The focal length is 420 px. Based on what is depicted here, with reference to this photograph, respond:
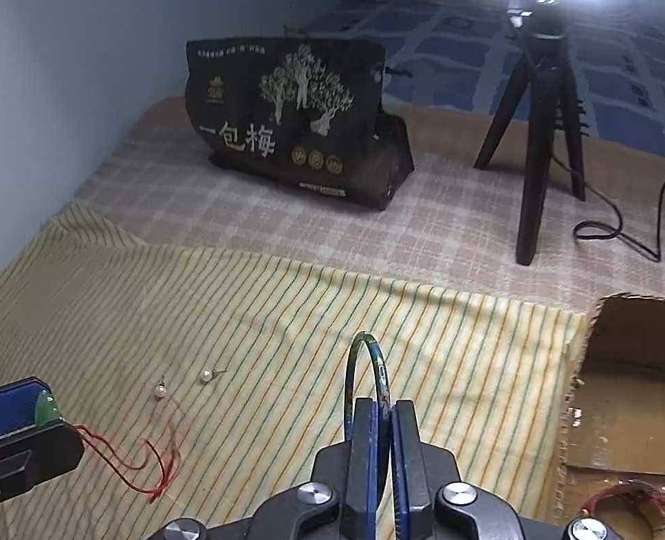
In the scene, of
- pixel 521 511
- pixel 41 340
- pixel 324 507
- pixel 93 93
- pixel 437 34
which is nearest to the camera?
pixel 324 507

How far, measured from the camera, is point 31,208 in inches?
17.46

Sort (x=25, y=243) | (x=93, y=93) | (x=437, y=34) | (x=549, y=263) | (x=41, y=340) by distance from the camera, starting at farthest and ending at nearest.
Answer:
1. (x=437, y=34)
2. (x=93, y=93)
3. (x=25, y=243)
4. (x=41, y=340)
5. (x=549, y=263)

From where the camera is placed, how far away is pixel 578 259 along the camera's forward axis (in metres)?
0.305

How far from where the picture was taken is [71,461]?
0.377 ft

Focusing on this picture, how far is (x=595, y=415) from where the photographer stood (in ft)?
0.698

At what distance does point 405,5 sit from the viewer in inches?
33.98

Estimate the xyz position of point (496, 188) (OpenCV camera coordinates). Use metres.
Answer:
(0.153, -0.078, 0.373)

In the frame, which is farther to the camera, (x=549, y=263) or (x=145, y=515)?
(x=549, y=263)

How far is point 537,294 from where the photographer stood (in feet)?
0.951

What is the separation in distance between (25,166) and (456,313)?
20.56 inches

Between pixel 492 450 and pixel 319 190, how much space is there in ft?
0.878

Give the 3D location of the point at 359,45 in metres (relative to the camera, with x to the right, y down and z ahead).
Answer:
(0.017, -0.172, 0.291)

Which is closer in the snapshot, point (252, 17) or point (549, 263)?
point (549, 263)

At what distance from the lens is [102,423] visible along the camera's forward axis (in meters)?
0.274

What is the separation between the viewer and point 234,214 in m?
0.400

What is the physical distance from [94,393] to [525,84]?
42.1 cm

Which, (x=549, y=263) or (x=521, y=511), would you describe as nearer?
(x=521, y=511)

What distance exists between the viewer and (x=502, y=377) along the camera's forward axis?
0.819ft

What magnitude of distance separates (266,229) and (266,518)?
0.321 meters

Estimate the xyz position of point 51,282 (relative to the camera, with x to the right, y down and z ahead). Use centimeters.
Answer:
(-30.6, 0.8, 38.7)

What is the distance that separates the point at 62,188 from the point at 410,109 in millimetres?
468

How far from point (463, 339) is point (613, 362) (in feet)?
0.351
